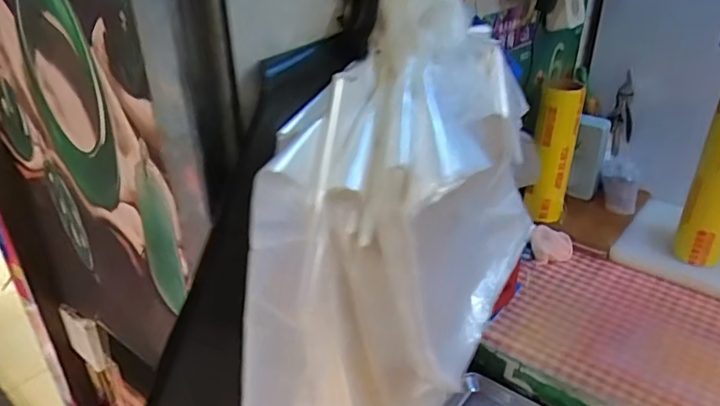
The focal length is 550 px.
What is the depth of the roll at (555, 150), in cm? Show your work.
Edge pixels: (567, 78), (538, 222)
Real size ≈ 30.5 cm
Size in the image = sqrt((567 - 538)^2 + (222 - 78)^2) = 147 px
Depth = focal length * real size / size in the image = 550 * 30.5 / 147 = 114.1 cm
